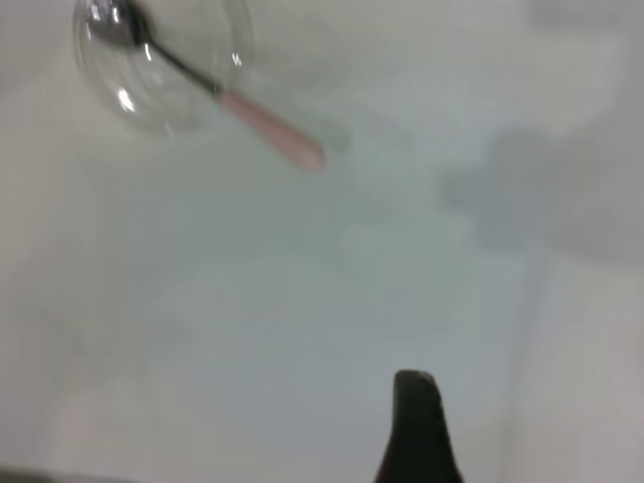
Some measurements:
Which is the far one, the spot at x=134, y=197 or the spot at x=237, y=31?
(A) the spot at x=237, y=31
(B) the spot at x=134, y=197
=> B
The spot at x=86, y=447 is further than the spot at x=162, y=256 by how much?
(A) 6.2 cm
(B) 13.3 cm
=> A
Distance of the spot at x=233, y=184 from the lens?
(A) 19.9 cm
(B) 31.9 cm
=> B
